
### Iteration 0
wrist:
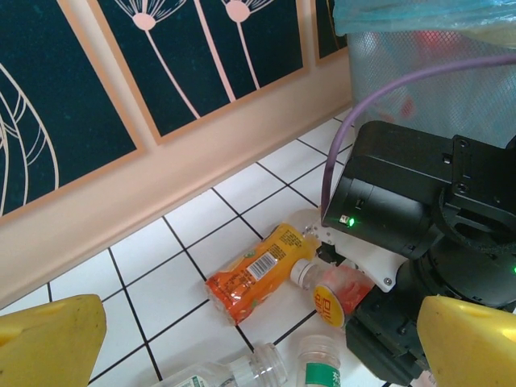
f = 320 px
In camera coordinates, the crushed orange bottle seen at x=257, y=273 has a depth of 36.0 centimeters.

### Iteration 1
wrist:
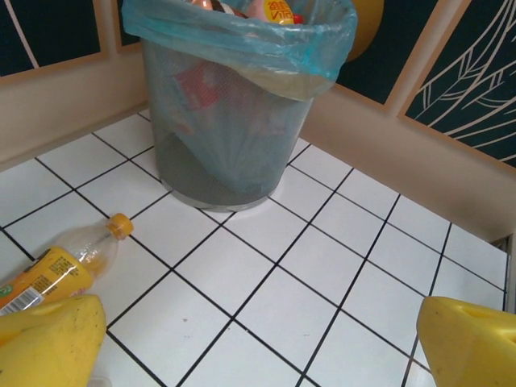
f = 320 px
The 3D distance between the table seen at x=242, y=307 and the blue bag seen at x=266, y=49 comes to 29.1 centimeters.
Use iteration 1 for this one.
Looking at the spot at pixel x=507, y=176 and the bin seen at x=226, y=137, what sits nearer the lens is the bin seen at x=226, y=137.
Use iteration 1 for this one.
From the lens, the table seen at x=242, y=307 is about 39.2 centimeters away.

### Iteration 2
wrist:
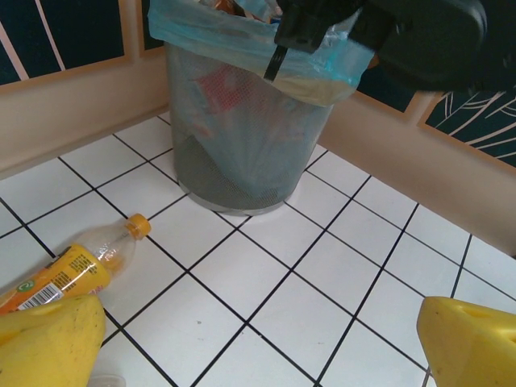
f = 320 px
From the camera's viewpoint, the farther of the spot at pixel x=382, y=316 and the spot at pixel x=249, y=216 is the spot at pixel x=249, y=216.
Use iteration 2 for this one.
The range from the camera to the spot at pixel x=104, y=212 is 45.1 centimeters.

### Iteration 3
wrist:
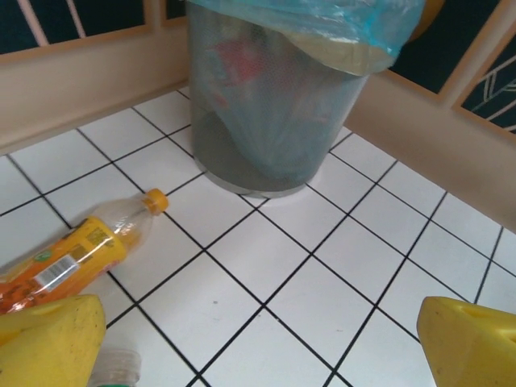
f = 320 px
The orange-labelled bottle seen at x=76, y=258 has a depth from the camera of 30.8 centimeters.
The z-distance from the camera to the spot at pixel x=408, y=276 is 42.9 centimeters.

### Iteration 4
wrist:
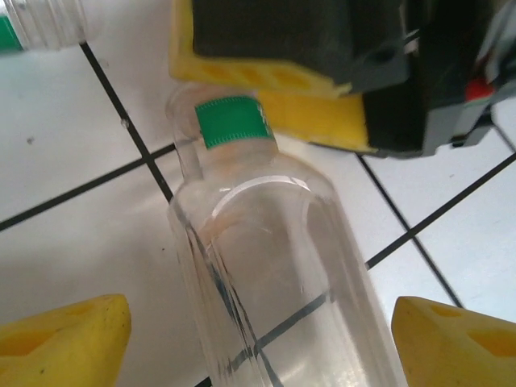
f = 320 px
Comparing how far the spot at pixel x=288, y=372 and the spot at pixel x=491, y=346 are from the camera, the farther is the spot at pixel x=288, y=372.
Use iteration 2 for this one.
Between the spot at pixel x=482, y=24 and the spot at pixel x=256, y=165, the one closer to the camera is the spot at pixel x=482, y=24.
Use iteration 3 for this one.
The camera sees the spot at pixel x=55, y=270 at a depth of 29.5 centimeters.

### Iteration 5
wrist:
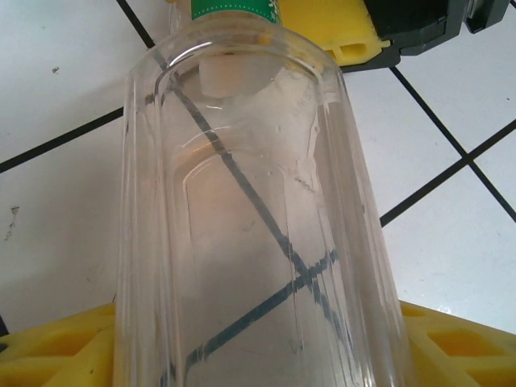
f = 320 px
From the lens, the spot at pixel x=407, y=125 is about 15.3 centimeters away.
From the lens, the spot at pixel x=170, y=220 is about 12.6 centimeters away.
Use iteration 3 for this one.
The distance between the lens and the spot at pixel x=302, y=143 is 40.2 centimeters.
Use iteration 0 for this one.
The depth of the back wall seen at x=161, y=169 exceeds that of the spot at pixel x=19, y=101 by 15.5 centimeters.
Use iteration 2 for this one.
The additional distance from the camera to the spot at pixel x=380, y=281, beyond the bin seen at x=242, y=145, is 6.7 centimeters.
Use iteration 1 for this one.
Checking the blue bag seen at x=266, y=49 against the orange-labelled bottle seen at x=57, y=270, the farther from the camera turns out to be the orange-labelled bottle.
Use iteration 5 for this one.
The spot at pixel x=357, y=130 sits 14.9 centimeters from the camera.
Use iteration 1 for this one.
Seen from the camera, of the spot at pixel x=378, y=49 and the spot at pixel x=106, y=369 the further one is the spot at pixel x=378, y=49.
